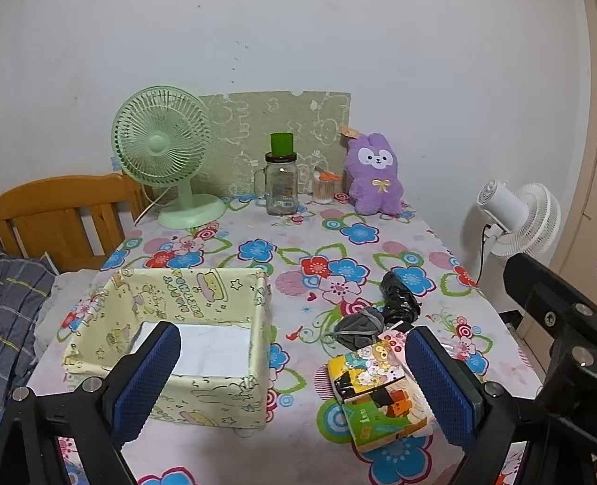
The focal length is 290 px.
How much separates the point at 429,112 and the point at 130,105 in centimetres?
75.3

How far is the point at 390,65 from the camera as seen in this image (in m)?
0.638

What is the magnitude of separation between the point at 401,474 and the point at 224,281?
29.0cm

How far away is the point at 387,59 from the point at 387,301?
0.629 meters

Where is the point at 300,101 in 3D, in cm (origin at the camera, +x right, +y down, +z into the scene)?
(0.8, -36.5, 68.4)

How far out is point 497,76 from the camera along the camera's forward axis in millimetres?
638

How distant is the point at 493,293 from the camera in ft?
3.653

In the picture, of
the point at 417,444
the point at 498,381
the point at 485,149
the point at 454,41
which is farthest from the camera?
the point at 485,149

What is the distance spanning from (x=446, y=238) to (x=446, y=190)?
0.180m

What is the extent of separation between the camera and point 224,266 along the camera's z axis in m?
0.505

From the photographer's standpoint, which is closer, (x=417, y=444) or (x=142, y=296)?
(x=417, y=444)

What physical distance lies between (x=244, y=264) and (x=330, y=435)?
13.22 inches

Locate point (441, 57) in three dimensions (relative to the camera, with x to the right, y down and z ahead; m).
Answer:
(0.410, -0.523, 0.622)

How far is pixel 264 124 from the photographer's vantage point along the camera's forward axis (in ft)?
2.323

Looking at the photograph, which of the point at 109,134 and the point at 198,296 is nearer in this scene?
the point at 198,296

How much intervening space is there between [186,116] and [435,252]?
556mm

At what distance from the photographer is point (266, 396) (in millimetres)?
251

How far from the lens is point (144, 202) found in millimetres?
739

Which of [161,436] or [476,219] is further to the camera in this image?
[476,219]

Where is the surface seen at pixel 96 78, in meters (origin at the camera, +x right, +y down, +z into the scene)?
(-0.572, -0.469, 0.572)

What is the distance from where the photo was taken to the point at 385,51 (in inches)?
24.36

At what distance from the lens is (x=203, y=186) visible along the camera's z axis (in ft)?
2.556

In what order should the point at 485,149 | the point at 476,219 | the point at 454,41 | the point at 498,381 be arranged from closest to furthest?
the point at 498,381 → the point at 454,41 → the point at 485,149 → the point at 476,219
